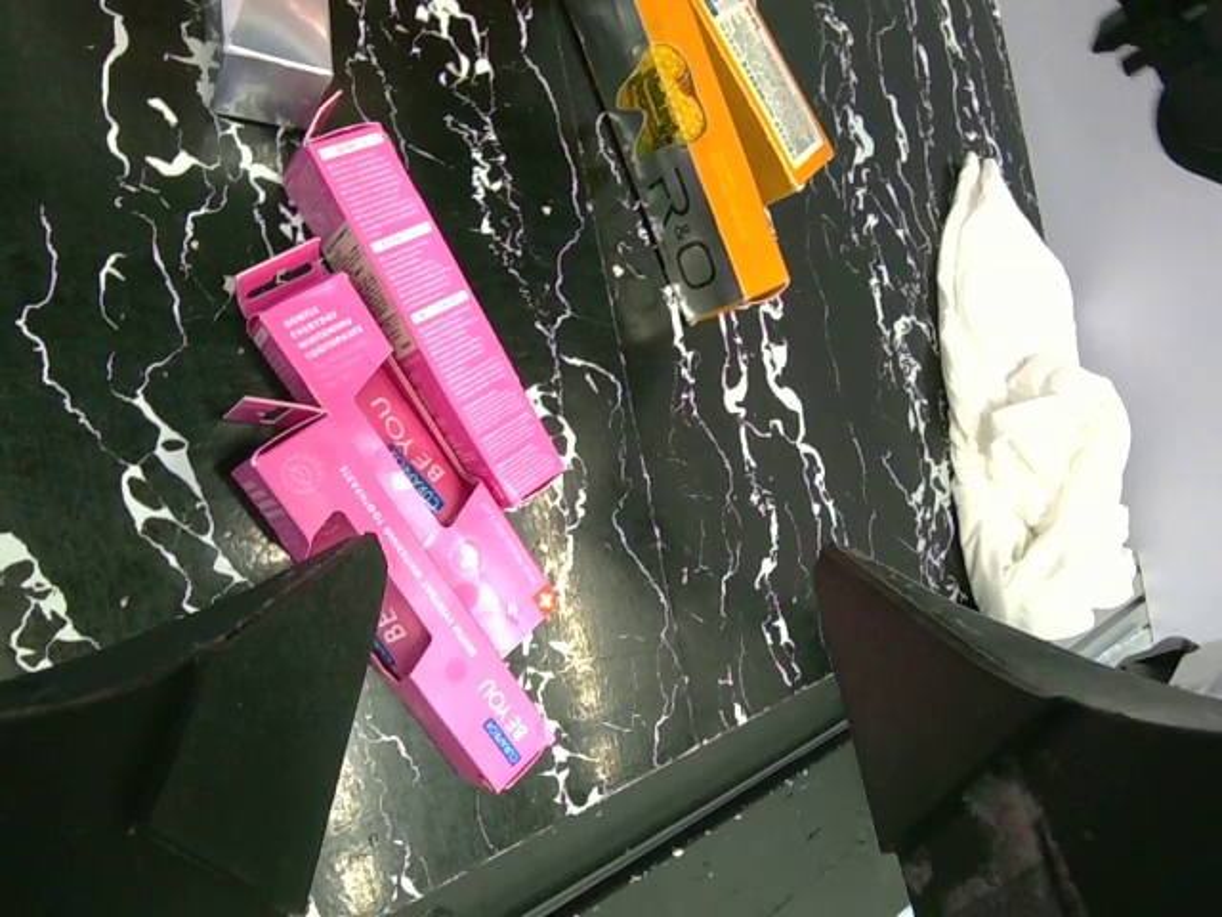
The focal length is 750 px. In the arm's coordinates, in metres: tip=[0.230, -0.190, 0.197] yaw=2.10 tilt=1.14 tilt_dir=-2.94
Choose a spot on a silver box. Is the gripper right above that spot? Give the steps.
Silver box: at (273, 77)
Going straight down, the gripper lands at: (343, 573)
Offset right in the image: about -0.049 m
Offset up in the image: about 0.177 m
Image right, in the arm's axes = (cos(yaw), sin(yaw)) = (cos(2.10), sin(2.10)) = (-0.505, 0.863)
Image up, in the arm's axes = (-sin(yaw), cos(yaw)) = (-0.863, -0.505)
Move = offset right * image right + offset up * image up = -0.049 * (-0.505, 0.863) + 0.177 * (-0.863, -0.505) = (-0.128, -0.132) m
New position = tip + move = (0.230, -0.190) + (-0.128, -0.132) = (0.102, -0.322) m
Length of the move = sqrt((-0.128)^2 + (-0.132)^2) = 0.184 m
Lined up (within 0.02 m)? 0.184 >= 0.02, so no
